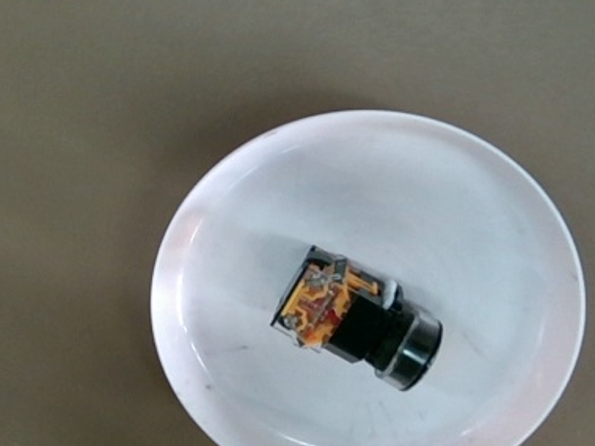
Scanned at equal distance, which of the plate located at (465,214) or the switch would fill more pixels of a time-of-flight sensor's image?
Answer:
The plate.
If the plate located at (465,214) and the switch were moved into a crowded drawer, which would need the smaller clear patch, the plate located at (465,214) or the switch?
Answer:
The switch.
